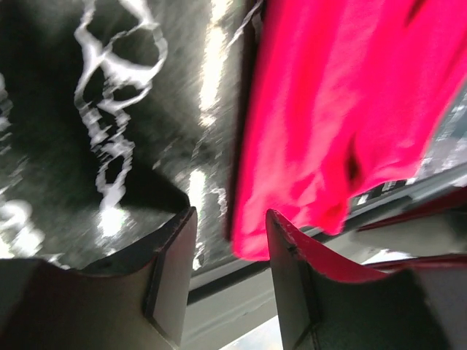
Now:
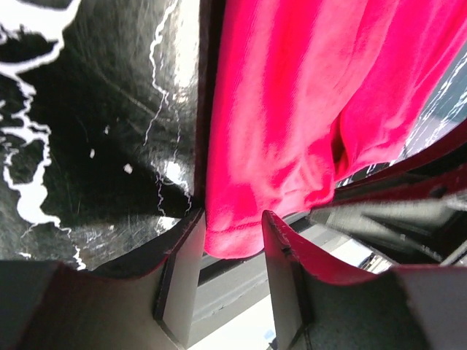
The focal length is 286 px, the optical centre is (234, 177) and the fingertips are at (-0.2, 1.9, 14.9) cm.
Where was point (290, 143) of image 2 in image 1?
[307, 159]
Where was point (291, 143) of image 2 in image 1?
[308, 159]
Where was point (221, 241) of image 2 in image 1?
[247, 244]
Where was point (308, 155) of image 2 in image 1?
[323, 171]
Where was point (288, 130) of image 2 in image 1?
[305, 149]
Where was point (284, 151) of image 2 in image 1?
[302, 166]
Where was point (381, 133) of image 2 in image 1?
[394, 152]
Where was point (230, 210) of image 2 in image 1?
[256, 215]
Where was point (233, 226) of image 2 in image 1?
[258, 230]
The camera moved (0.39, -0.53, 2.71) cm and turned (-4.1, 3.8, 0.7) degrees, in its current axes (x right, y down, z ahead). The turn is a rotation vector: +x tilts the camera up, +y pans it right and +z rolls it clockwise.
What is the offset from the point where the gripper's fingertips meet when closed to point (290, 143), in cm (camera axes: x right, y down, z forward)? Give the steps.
In image 1: (307, 159)
Lens distortion: small
With the camera's turn undone = (307, 159) rotated by (4.1, -3.8, -0.7) degrees = (287, 138)
Shift in y = 138 − 143 = -5 px, too small to triangulate
Depth by eye ≈ 13.9 cm
Right of the camera = (x − centre x) × depth ÷ focal length = (290 − 234) × 13.9 ÷ 286 = 2.7 cm
Down from the camera = (y − centre y) × depth ÷ focal length = (143 − 177) × 13.9 ÷ 286 = -1.7 cm
Offset = (right, down, depth) − fingertips = (2.7, -1.7, 13.9) − (-0.2, 1.9, 14.9) = (2.9, -3.6, -1.0) cm
Would the fingertips close on that exact spot? no
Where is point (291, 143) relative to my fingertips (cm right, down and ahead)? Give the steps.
In image 1: (308, 159)
Lens distortion: small
With the camera's turn undone = (308, 159) rotated by (4.1, -3.8, -0.7) degrees = (288, 138)
Shift in y = 138 − 143 = -5 px, too small to triangulate
Depth by eye ≈ 14.0 cm
Right of the camera = (x − centre x) × depth ÷ focal length = (291 − 234) × 14.0 ÷ 286 = 2.8 cm
Down from the camera = (y − centre y) × depth ÷ focal length = (143 − 177) × 14.0 ÷ 286 = -1.7 cm
Offset = (right, down, depth) − fingertips = (2.8, -1.7, 14.0) − (-0.2, 1.9, 14.9) = (3.0, -3.6, -0.9) cm
Would the fingertips close on that exact spot? no
